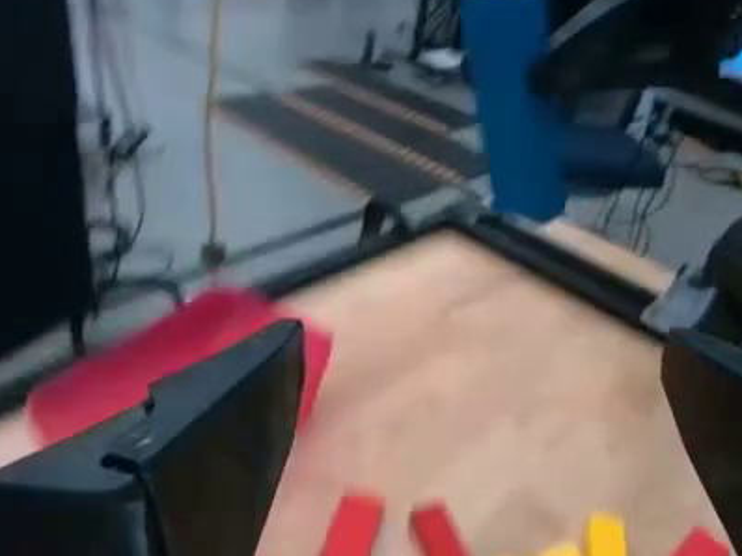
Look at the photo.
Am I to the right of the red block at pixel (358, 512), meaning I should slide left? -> yes
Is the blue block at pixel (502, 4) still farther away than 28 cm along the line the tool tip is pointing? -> no
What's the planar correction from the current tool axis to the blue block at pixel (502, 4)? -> right 1 cm, up 7 cm
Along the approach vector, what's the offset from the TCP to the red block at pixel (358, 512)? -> about 23 cm
